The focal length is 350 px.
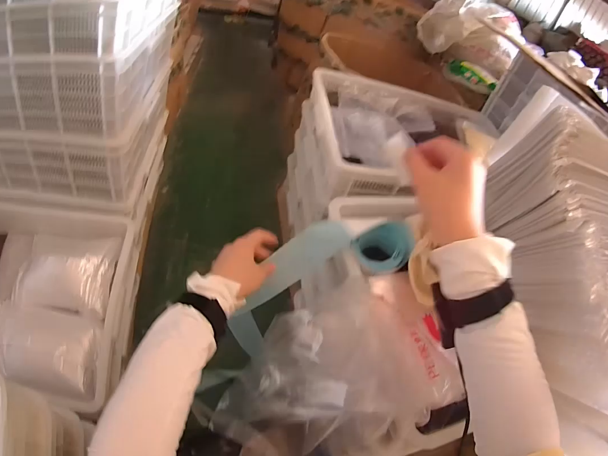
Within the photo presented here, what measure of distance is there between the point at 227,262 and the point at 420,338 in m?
0.257

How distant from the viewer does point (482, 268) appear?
25.2cm

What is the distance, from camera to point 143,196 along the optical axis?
0.862 meters

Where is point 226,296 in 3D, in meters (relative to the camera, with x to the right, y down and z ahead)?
(-0.085, 0.074, 0.368)

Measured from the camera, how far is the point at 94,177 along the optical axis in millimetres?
631

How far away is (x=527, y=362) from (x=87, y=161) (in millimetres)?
769

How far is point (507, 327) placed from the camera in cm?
23.9

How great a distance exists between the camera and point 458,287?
0.866 ft

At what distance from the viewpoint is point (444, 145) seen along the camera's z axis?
11.79 inches

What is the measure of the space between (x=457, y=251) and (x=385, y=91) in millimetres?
743

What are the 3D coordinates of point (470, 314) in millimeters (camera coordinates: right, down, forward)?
(143, 75, 271)

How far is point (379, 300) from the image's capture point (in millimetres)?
450

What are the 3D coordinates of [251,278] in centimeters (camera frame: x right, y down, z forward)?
(-6.4, 6.0, 41.1)

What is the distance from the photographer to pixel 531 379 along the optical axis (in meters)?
0.222

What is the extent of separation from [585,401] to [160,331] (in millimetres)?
401

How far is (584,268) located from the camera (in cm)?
27.0
